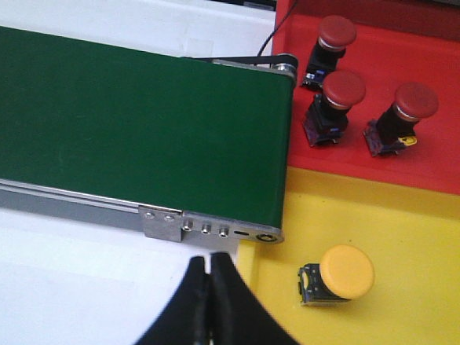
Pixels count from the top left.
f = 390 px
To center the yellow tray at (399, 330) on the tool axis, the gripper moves 6.2 inches to the right and 6.4 inches down.
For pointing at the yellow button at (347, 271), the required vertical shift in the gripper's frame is down.
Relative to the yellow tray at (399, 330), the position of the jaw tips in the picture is higher.
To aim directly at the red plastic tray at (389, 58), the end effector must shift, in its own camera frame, up.
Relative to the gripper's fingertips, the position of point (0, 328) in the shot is lower.
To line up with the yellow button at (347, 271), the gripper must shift right.
